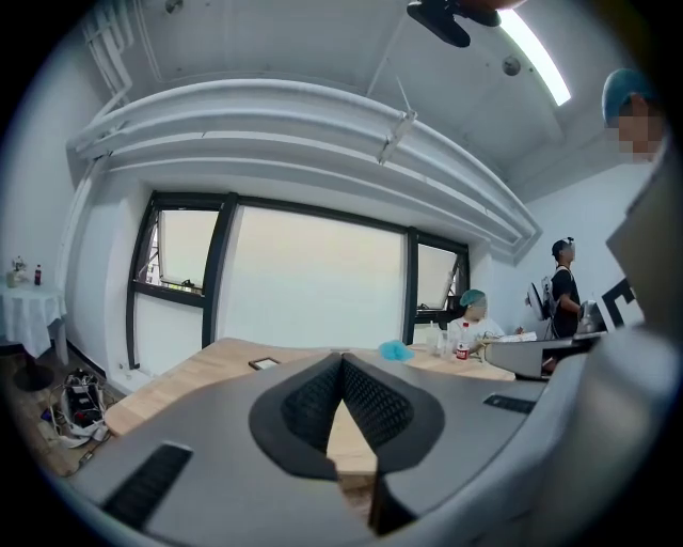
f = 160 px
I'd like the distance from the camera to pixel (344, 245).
The depth is 1371mm.
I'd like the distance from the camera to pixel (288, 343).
The depth is 1154mm.
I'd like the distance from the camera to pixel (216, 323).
The depth is 1006mm.
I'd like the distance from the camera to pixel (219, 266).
The depth is 1022mm.
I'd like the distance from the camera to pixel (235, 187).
The depth is 1018mm.
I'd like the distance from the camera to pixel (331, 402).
The depth is 87mm.
